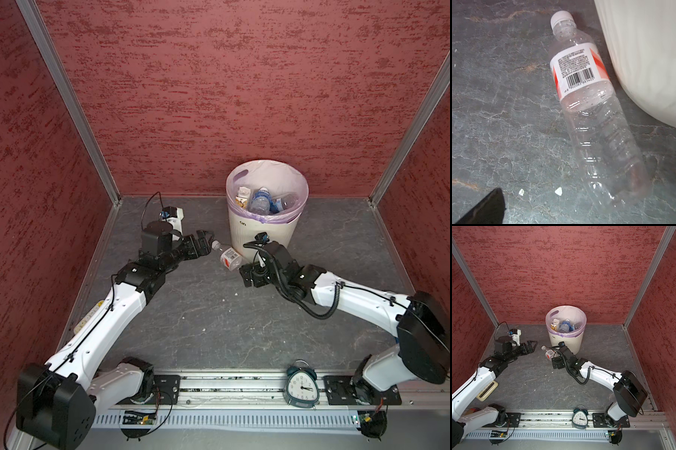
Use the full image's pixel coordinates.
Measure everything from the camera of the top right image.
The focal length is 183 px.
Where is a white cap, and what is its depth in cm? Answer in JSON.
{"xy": [561, 16], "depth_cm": 24.2}
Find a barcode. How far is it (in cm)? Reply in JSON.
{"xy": [580, 79], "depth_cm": 18.9}
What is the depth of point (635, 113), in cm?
23.0
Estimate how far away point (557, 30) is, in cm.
24.1
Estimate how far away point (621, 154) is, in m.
0.161
